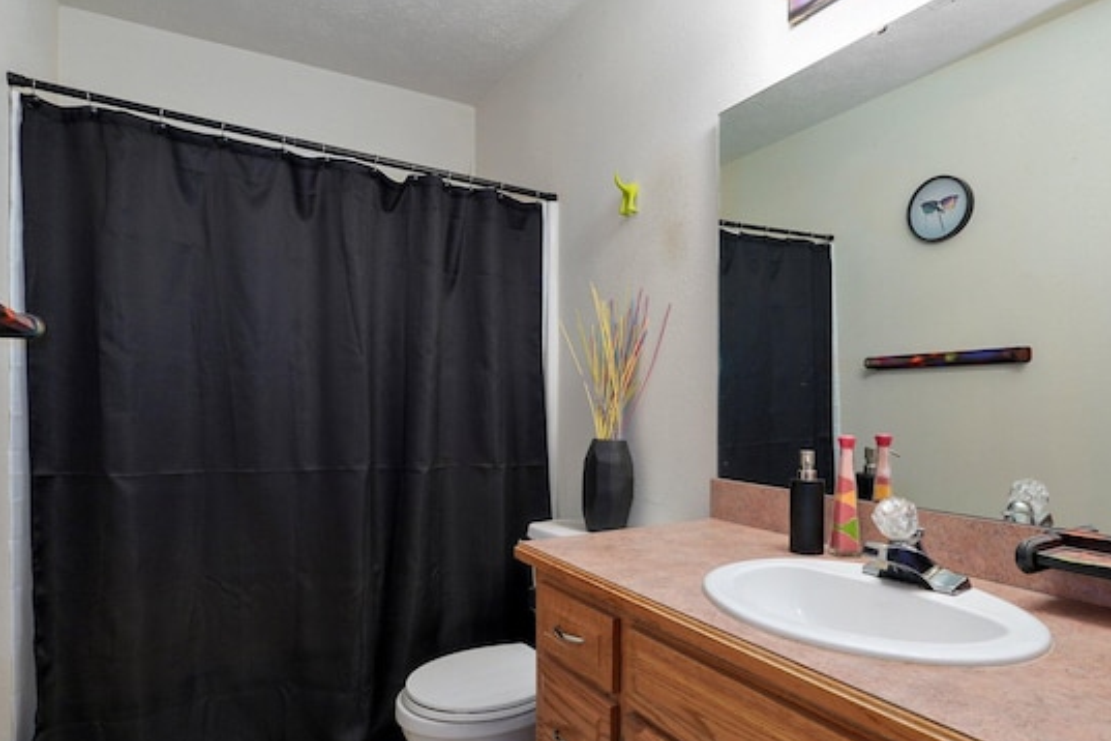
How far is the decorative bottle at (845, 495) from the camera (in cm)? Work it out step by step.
Edges: (845, 434), (845, 556)
Physical span ~ 23.8 cm
Span in the image = 556 - 434 = 122 px
Focal length ~ 620 px
Distance = focal length * physical span / span in the image = 620 * 23.8 / 122 = 121.0 cm
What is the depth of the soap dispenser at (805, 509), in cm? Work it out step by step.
Edges: (807, 448), (807, 555)
Physical span ~ 21.1 cm
Span in the image = 555 - 448 = 107 px
Distance = focal length * physical span / span in the image = 620 * 21.1 / 107 = 122.3 cm
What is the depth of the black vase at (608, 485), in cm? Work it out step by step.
Edges: (609, 439), (607, 531)
Physical span ~ 26.7 cm
Span in the image = sqrt((609 - 607)**2 + (531 - 439)**2) = 92 px
Distance = focal length * physical span / span in the image = 620 * 26.7 / 92 = 179.9 cm
